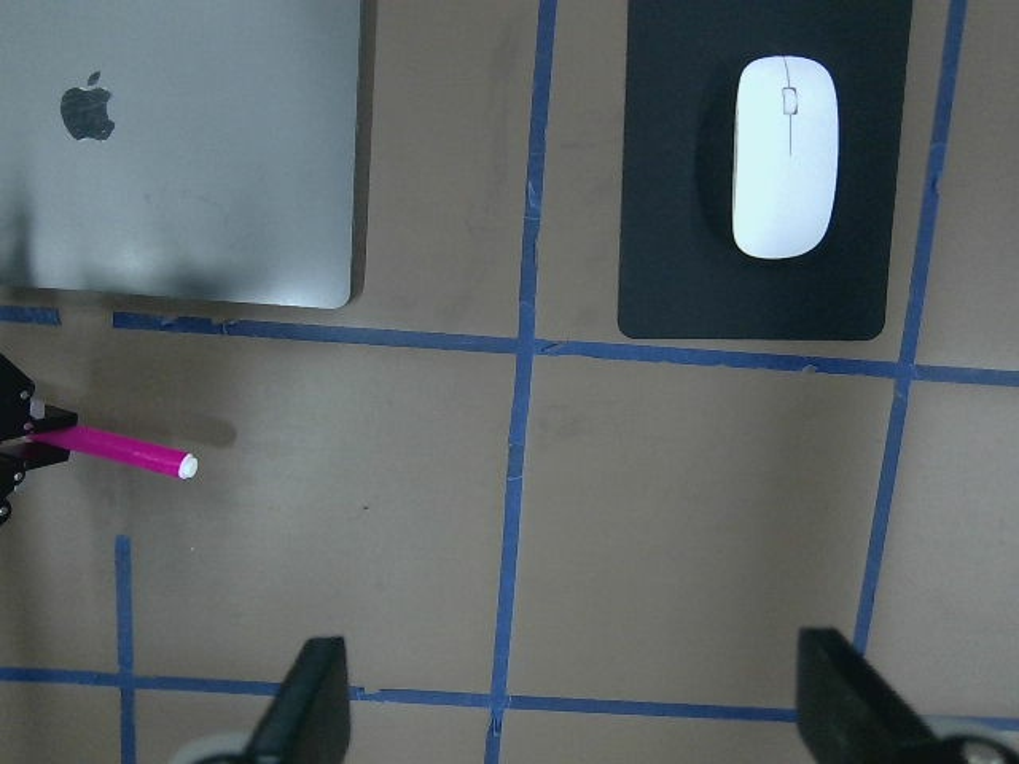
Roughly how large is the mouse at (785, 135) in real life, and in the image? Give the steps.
True size ≈ 11.2 cm
Opposite edges: (785, 56), (785, 257)
Size in the image = 257 − 56 = 201 px
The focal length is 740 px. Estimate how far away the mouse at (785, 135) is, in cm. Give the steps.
Distance from the camera = focal length × true size ÷ size in the image = 740 × 11.2 ÷ 201 = 41.2 cm
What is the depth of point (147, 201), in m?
0.427
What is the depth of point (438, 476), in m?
0.466
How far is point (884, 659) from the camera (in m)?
0.496
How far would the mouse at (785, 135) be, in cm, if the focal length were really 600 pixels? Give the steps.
Distance from the camera = focal length × true size ÷ size in the image = 600 × 11.2 ÷ 201 = 33.4 cm
